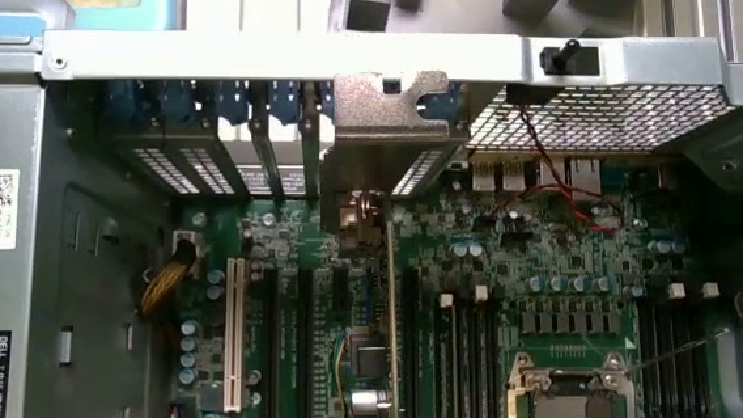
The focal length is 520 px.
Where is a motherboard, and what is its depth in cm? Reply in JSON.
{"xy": [547, 311], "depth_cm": 30.7}
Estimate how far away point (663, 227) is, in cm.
31.5
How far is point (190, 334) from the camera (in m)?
0.297
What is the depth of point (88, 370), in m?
0.200
